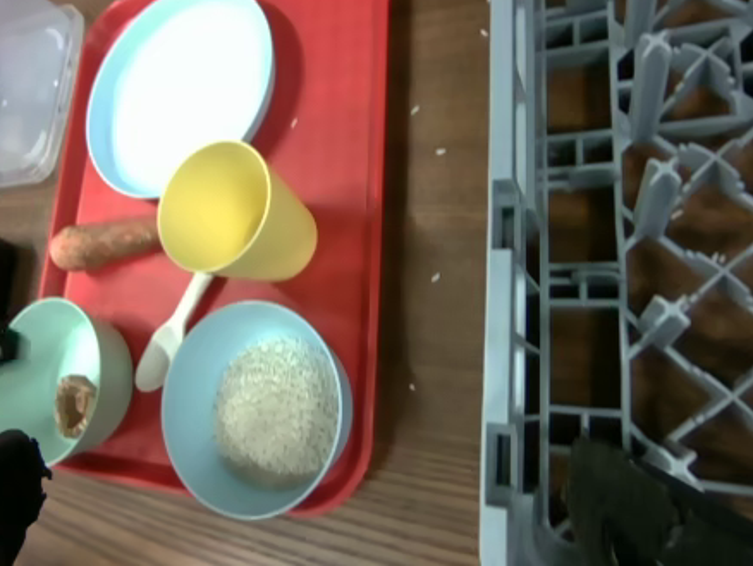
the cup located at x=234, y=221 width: 3.7 in
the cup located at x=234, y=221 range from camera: 14.1 in
